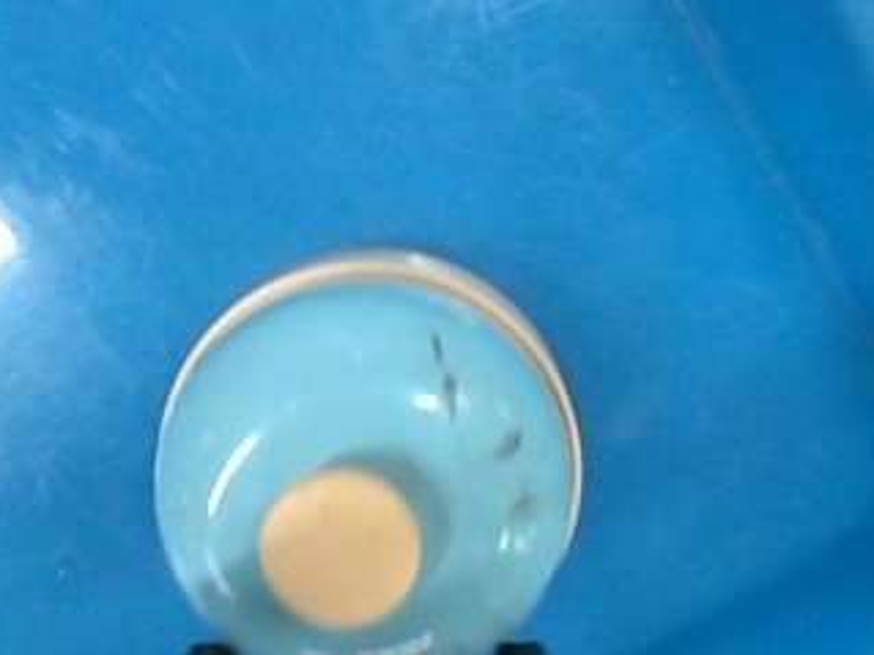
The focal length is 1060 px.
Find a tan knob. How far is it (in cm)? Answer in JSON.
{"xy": [368, 511], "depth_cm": 13.5}
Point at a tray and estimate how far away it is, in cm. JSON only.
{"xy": [867, 195], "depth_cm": 14.6}
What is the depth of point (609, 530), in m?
0.174
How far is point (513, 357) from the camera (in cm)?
14.6
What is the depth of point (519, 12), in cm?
16.0
